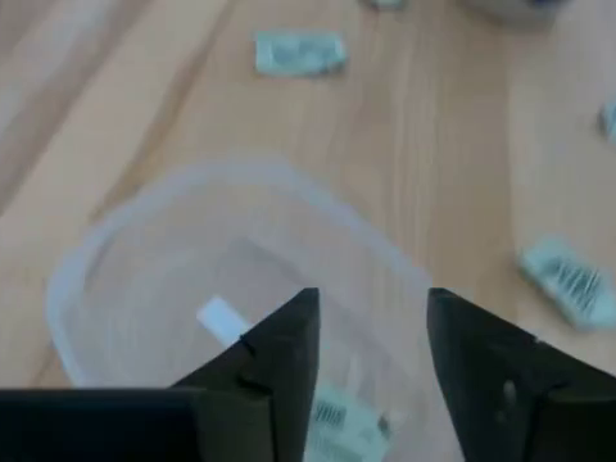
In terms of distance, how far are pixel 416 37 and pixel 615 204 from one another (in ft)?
0.545

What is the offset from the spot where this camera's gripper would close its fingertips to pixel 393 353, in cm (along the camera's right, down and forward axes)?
(1.9, 3.2, 6.4)

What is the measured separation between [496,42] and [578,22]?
0.096 m

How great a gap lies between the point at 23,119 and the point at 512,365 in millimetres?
233

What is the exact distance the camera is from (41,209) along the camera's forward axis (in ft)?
0.606

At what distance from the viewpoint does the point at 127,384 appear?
15.5 cm

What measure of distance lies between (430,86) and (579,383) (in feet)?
0.774

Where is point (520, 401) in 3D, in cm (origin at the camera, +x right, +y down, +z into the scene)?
(3.2, 2.6, 6.0)

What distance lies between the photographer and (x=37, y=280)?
170mm

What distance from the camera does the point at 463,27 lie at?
0.296 meters

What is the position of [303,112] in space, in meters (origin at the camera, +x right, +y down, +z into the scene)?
(-0.002, -0.066, 0.233)

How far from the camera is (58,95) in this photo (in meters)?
0.216

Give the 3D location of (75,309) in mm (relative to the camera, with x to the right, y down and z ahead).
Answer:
(-91, 31, 166)

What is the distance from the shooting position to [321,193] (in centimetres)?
20.8

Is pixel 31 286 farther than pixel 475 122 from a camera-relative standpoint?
No

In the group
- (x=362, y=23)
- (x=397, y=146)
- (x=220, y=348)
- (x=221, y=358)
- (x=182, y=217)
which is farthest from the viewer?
(x=362, y=23)

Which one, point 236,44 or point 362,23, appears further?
point 362,23

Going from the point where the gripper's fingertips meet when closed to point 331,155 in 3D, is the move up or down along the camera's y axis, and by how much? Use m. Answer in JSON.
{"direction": "up", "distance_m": 0.060}

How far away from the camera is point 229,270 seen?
0.596ft

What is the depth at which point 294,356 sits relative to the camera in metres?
0.071

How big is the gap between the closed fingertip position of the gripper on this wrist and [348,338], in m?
0.068

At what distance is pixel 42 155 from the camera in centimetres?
19.8

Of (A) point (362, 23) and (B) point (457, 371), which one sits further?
(A) point (362, 23)

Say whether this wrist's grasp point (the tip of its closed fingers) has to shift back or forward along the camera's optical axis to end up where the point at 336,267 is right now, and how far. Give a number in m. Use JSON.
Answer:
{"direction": "forward", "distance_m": 0.081}

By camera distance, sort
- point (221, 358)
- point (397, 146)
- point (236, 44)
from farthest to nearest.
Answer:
point (236, 44)
point (397, 146)
point (221, 358)

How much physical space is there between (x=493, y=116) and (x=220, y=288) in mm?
197
